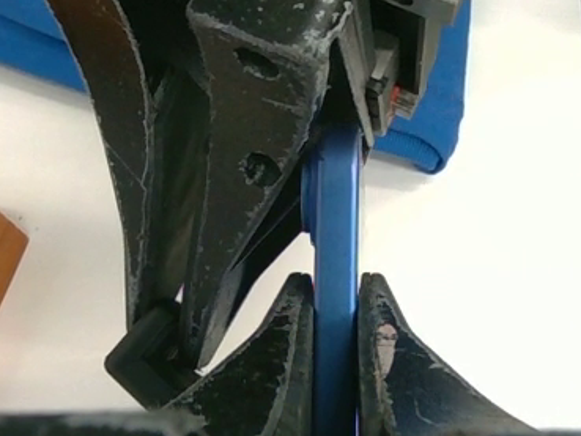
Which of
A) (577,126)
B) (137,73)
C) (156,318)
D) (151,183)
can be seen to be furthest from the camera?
(577,126)

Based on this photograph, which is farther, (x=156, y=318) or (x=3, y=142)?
(x=3, y=142)

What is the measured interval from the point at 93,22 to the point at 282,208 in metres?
0.064

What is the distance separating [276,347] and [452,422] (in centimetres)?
3.4

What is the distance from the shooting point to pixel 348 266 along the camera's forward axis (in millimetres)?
118

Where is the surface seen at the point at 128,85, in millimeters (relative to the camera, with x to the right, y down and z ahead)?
(-31, -26, 136)

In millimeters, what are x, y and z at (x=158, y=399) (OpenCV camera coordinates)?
(-33, 45, 174)

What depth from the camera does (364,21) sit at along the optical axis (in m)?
0.116

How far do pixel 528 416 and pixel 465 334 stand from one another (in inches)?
2.22

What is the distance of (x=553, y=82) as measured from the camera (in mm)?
448

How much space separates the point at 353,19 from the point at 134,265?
0.091 metres

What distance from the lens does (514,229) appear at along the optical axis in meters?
0.411

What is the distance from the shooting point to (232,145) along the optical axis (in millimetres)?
135

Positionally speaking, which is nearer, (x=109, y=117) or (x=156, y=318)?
(x=109, y=117)

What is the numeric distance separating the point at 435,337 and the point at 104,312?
0.190m

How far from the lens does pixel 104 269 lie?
0.408m

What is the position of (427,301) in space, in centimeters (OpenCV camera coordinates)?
(8.1, 4.9, 39.7)

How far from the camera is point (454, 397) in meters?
0.081

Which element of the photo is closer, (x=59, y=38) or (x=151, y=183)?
(x=151, y=183)

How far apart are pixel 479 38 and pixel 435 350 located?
0.219 m

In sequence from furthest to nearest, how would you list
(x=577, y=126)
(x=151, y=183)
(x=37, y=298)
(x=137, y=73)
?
1. (x=577, y=126)
2. (x=37, y=298)
3. (x=151, y=183)
4. (x=137, y=73)

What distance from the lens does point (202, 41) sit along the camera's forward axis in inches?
4.36

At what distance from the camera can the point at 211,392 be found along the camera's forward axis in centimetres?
8.6
